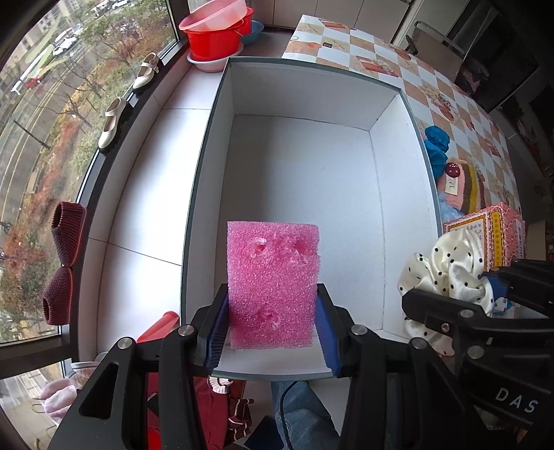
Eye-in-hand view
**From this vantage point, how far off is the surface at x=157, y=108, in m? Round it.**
About 0.83 m.

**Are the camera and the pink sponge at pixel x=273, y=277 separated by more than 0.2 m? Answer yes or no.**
No.

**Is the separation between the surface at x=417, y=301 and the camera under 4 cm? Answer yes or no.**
No.

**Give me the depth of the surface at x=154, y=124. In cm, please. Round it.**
About 85 cm.

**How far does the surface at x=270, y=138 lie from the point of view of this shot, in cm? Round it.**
About 25 cm.

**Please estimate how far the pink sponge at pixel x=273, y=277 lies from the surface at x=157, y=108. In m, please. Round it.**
About 1.15 m.

